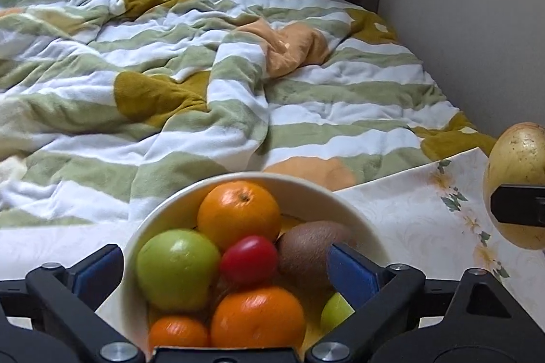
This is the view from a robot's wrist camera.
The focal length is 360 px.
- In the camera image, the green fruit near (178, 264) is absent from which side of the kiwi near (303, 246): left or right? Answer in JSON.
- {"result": "right"}
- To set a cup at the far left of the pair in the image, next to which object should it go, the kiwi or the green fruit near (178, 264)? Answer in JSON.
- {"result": "the green fruit"}
